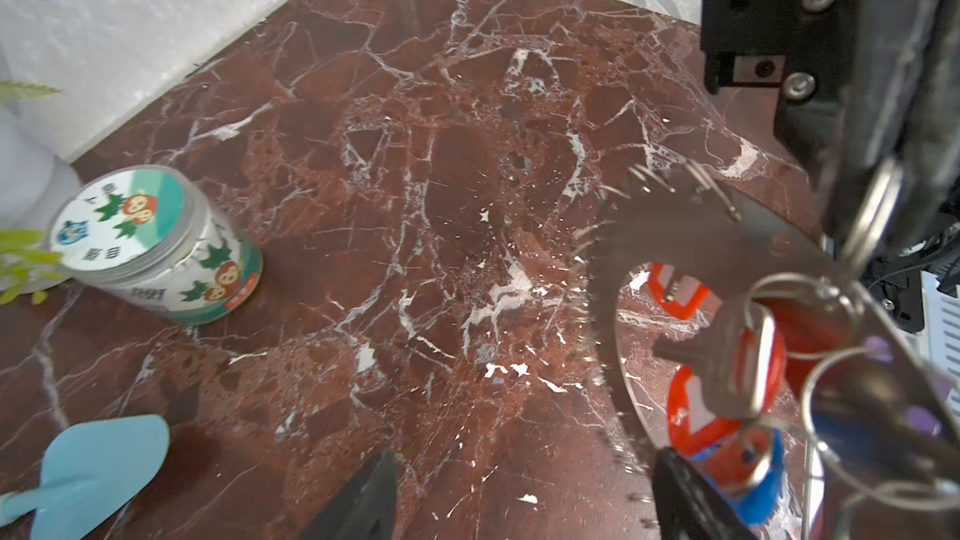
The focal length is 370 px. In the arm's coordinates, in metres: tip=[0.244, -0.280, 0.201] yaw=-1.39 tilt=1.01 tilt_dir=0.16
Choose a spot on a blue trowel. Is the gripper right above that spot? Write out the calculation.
Blue trowel: at (104, 459)
Spot straight below the gripper: (516, 489)
Error right in the picture ≈ -0.279 m
Error up in the picture ≈ 0.019 m
Picture right, in the arm's axes = (cos(yaw), sin(yaw)) = (cos(-1.39), sin(-1.39)) = (0.180, -0.984)
Picture up, in the arm's axes = (-sin(yaw), cos(yaw)) = (0.984, 0.180)
Move = error right * picture right + error up * picture up = -0.279 * (0.180, -0.984) + 0.019 * (0.984, 0.180) = (-0.032, 0.278) m
Target = tip + move = (0.244, -0.280) + (-0.032, 0.278) = (0.212, -0.002) m
Length of the move = sqrt((-0.032)^2 + 0.278^2) = 0.280 m
Lined up (within 0.02 m)? 0.280 >= 0.02, so no
